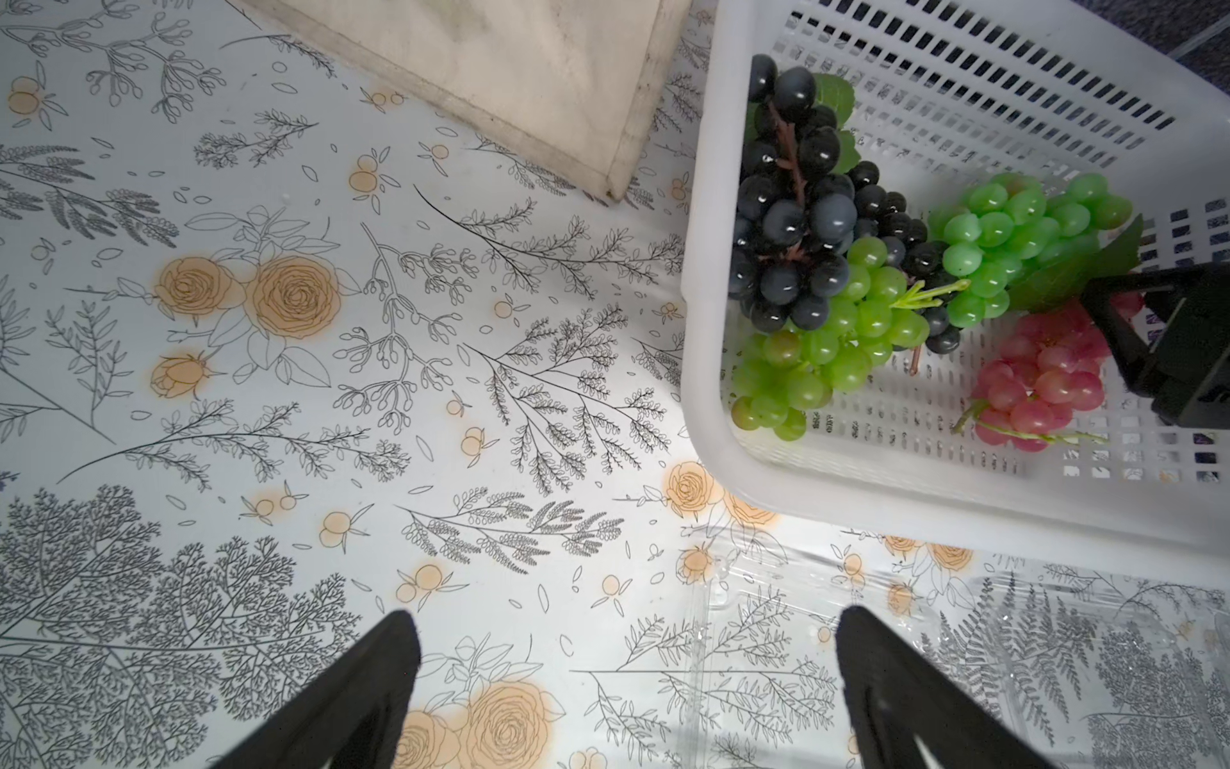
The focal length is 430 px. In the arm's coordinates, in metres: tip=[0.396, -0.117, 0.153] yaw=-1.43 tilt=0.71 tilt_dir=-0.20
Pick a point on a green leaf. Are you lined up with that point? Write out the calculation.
Green leaf: at (1052, 284)
Where the gripper would land if lowered vertically: (549, 539)
Error right in the picture: about 0.302 m
Error up in the picture: about 0.138 m
Picture right, in the arm's axes = (cos(yaw), sin(yaw)) = (cos(-1.43), sin(-1.43)) = (0.140, -0.990)
Picture up, in the arm's axes = (-sin(yaw), cos(yaw)) = (0.990, 0.140)
Move = error right * picture right + error up * picture up = 0.302 * (0.140, -0.990) + 0.138 * (0.990, 0.140) = (0.179, -0.280) m
Goal = tip + move = (0.396, -0.117) + (0.179, -0.280) = (0.575, -0.397) m
Length of the move = sqrt(0.179^2 + (-0.280)^2) = 0.332 m
Lined up (within 0.02 m)? 0.332 >= 0.02, so no
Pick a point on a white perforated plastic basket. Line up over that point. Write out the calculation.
White perforated plastic basket: at (993, 86)
Where the gripper would land if lowered vertically: (549, 539)
Error right in the picture: about 0.241 m
Error up in the picture: about 0.237 m
Picture right, in the arm's axes = (cos(yaw), sin(yaw)) = (cos(-1.43), sin(-1.43)) = (0.140, -0.990)
Picture up, in the arm's axes = (-sin(yaw), cos(yaw)) = (0.990, 0.140)
Move = error right * picture right + error up * picture up = 0.241 * (0.140, -0.990) + 0.237 * (0.990, 0.140) = (0.268, -0.205) m
Goal = tip + move = (0.396, -0.117) + (0.268, -0.205) = (0.664, -0.322) m
Length of the move = sqrt(0.268^2 + (-0.205)^2) = 0.337 m
Lined up before the move (within 0.02 m)? 0.337 >= 0.02, so no
